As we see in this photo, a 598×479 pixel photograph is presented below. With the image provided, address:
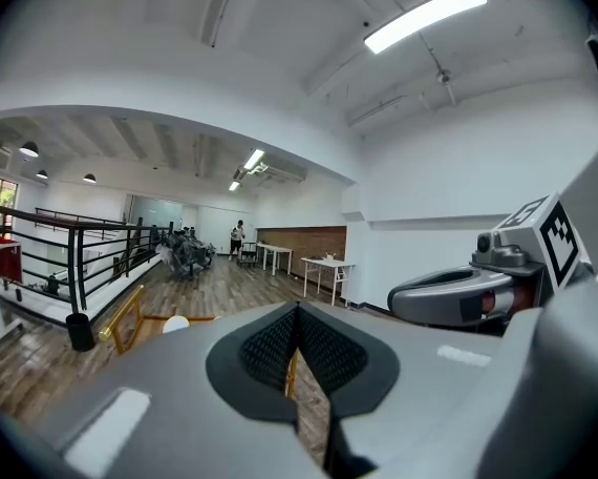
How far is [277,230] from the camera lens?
5463 mm

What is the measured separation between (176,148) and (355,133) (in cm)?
508.8

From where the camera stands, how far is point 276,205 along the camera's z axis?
17.928 ft

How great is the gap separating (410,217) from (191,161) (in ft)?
21.243

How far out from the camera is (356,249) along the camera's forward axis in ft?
8.727

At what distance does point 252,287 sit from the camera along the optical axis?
10.627ft

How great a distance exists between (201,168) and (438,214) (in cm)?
660.4

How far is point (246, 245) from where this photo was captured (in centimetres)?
595.2

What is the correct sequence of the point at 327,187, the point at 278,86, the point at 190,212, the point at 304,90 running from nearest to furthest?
1. the point at 278,86
2. the point at 304,90
3. the point at 327,187
4. the point at 190,212

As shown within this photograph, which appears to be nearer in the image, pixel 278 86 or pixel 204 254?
pixel 278 86

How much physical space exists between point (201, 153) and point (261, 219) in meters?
3.315

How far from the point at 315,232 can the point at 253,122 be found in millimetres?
2808

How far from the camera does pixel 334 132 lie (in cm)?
216.8

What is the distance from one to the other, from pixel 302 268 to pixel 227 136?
3.474 metres

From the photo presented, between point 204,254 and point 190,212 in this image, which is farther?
point 190,212

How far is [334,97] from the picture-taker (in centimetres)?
191.2

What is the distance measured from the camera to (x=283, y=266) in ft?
16.290

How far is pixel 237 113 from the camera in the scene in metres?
1.371

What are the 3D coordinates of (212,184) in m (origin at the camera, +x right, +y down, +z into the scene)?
(-3.488, -2.179, 5.652)

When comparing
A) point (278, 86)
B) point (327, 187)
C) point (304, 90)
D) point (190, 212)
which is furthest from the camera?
point (190, 212)

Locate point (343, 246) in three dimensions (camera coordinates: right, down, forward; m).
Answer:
(0.897, 0.143, 3.130)

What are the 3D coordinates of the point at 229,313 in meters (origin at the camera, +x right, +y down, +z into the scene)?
(-0.951, 1.030, 1.989)
